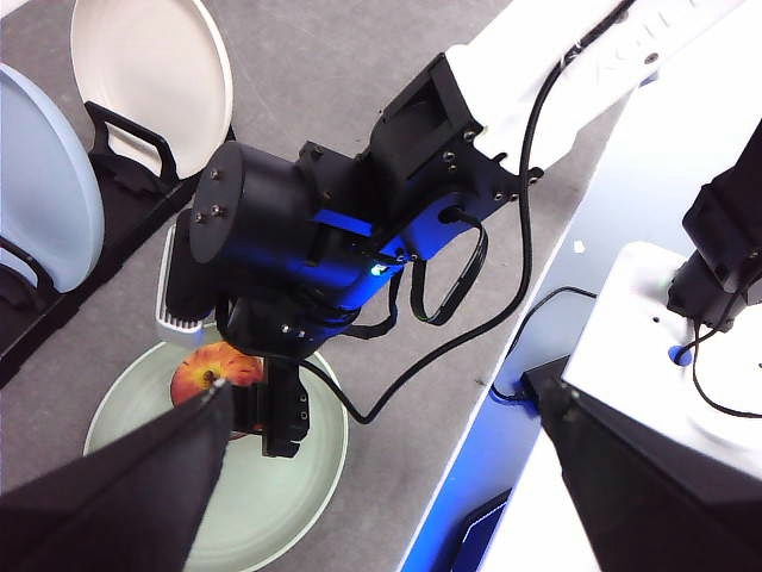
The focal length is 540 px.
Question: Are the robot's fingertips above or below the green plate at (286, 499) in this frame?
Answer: The robot's fingertips appear above the green plate at (286, 499) in the frame.

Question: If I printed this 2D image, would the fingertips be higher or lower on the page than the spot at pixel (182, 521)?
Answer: The fingertips are higher in the 2D image.

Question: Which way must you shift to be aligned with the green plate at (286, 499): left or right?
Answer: Left, no doubt.

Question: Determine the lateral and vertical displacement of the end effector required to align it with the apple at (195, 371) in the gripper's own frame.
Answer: The alignment correction needed for the apple at (195, 371) in gripper coordinates is 13.7 centimetres left and 11.8 centimetres down.

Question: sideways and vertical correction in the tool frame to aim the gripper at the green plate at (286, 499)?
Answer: The gripper should go 7.8 centimetres left and 22.1 centimetres down.

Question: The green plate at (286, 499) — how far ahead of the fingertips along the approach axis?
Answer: Approx. 21.1 centimetres.

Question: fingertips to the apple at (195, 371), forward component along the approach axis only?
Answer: It's 22.3 centimetres.

